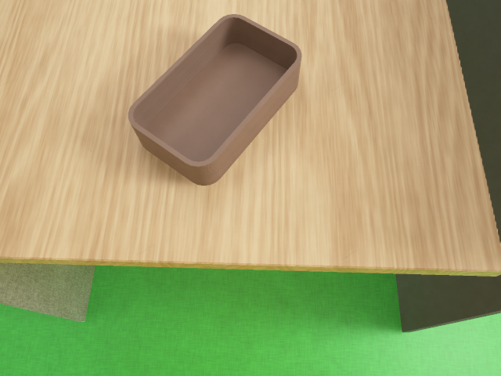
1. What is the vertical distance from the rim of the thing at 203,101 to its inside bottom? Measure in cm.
5
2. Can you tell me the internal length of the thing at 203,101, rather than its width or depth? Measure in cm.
23
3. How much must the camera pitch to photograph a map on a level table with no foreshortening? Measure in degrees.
24
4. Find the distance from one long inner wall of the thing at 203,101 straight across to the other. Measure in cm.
13
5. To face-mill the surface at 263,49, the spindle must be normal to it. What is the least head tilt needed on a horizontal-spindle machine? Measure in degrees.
0
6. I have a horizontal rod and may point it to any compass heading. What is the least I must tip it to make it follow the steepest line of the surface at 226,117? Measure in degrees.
0
